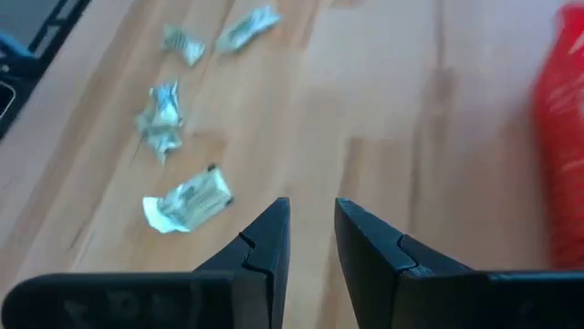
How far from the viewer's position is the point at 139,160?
234 millimetres

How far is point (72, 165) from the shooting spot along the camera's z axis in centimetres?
24.5

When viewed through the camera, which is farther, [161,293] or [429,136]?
[429,136]

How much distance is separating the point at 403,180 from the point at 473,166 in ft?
0.138

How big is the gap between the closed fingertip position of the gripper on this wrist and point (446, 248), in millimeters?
101

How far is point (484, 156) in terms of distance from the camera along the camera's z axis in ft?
0.597

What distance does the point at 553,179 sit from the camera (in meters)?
0.154

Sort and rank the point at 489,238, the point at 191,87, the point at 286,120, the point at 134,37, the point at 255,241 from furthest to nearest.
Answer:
the point at 134,37, the point at 191,87, the point at 286,120, the point at 489,238, the point at 255,241

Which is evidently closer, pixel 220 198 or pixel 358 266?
pixel 358 266

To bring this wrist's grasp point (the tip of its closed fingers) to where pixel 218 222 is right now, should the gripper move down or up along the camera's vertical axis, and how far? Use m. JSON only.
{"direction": "down", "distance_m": 0.021}

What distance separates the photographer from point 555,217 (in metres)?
0.150

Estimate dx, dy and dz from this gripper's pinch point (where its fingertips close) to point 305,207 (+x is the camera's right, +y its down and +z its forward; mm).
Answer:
(-1, 10, 83)

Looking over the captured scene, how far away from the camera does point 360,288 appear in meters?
0.087

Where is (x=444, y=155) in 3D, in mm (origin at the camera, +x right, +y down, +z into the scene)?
(98, -5, 187)

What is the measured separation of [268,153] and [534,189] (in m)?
0.163

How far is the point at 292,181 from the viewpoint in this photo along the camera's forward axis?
7.92 inches

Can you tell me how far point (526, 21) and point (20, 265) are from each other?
411mm

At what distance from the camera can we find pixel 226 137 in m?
0.226

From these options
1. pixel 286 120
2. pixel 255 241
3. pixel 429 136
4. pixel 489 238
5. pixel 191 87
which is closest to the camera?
pixel 255 241

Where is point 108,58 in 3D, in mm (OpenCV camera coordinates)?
(-181, -103, 292)

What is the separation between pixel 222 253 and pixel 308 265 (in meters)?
0.121

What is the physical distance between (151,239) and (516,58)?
11.12 inches

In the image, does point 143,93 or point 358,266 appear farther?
point 143,93

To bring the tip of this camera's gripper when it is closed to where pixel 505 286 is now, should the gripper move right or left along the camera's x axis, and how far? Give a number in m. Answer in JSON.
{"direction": "right", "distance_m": 0.016}

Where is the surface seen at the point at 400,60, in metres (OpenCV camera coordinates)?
(0.083, -0.077, 0.223)

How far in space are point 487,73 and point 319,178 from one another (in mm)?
138

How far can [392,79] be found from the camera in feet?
0.713
